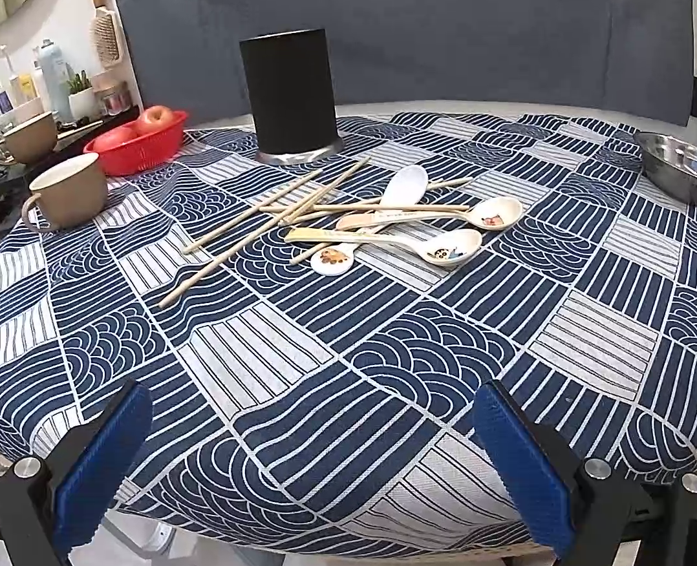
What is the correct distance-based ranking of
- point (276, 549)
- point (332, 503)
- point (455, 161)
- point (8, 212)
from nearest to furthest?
point (332, 503)
point (276, 549)
point (455, 161)
point (8, 212)

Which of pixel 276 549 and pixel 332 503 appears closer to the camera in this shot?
pixel 332 503

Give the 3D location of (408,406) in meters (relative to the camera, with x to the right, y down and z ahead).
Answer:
(0.030, 0.061, 0.189)

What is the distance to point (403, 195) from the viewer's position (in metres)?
0.334

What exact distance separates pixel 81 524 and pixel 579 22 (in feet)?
2.733

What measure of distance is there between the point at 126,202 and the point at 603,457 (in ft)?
1.666

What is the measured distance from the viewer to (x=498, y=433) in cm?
9.7

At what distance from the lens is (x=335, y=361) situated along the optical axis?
0.219 m

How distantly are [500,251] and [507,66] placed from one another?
49.8cm

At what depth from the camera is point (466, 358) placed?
8.33 inches

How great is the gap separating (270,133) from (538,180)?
319 millimetres

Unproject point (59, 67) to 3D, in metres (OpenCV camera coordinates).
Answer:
(-0.626, -0.478, 0.604)

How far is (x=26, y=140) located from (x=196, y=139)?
306 mm

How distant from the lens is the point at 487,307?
0.242 m

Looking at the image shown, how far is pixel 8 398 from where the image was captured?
19.1cm

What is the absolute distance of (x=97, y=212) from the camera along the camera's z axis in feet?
1.342

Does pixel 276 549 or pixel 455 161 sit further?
pixel 455 161

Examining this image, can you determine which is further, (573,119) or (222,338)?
(573,119)

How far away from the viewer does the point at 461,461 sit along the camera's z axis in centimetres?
16.2

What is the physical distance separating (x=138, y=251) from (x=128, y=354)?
0.140 metres

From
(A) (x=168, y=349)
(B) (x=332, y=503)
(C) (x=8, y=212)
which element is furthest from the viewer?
(C) (x=8, y=212)

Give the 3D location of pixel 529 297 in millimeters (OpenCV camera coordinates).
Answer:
(121, 10, 246)

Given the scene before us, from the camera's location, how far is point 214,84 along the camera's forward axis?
0.669 metres
